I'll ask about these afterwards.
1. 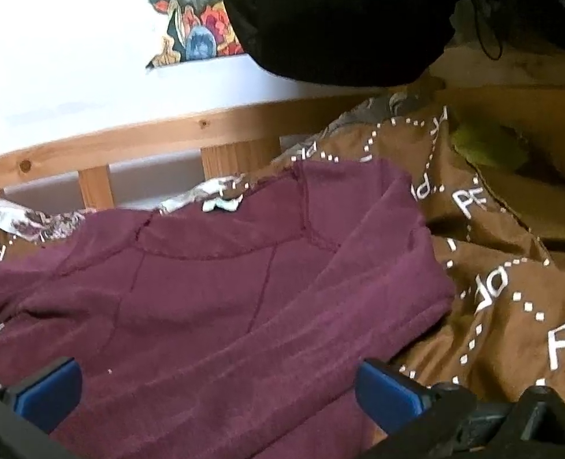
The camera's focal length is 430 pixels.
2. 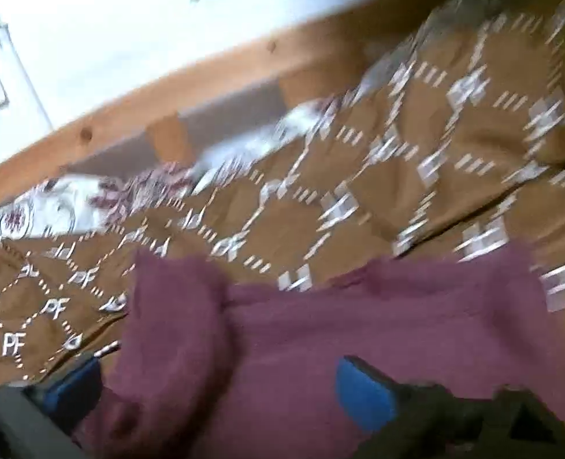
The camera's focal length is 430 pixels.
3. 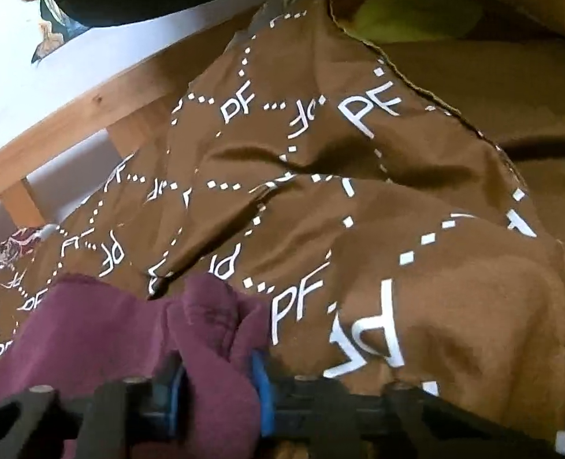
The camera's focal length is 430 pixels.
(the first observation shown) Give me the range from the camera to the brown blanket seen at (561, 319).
around 17.5 centimetres

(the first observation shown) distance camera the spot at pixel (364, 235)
around 34.1 centimetres

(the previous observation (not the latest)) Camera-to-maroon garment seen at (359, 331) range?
around 25.0 centimetres

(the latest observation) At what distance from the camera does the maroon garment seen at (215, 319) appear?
around 15.7 centimetres

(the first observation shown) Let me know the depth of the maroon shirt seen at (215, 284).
around 36.3 centimetres

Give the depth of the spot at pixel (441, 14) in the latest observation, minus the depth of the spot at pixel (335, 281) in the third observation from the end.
-6.5 centimetres

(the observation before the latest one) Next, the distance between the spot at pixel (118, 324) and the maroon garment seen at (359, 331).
around 23.1 centimetres

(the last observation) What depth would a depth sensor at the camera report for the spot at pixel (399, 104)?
around 18.9 centimetres

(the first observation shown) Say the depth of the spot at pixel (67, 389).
around 10.4 centimetres

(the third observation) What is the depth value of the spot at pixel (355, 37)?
around 22.0 centimetres

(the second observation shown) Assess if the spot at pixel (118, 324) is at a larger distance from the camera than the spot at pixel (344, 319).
yes

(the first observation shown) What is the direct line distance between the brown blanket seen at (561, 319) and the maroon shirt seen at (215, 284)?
around 27.2 centimetres

